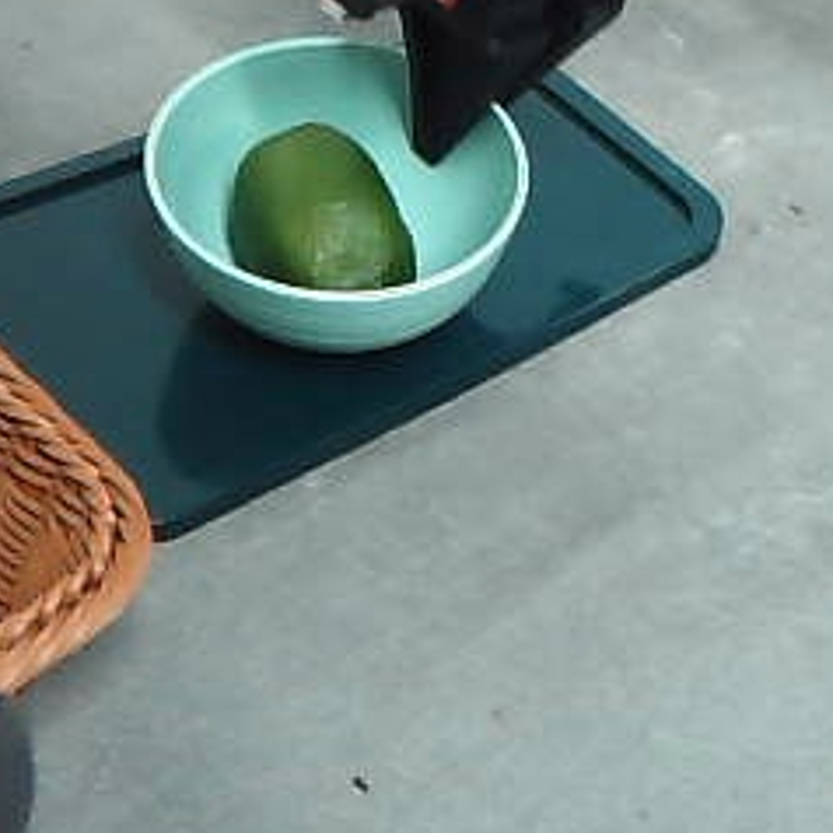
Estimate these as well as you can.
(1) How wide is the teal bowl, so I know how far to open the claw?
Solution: In reality, the teal bowl is 12.1 cm wide.
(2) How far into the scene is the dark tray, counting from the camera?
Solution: In camera coordinates, the dark tray has a depth of 50.7 cm.
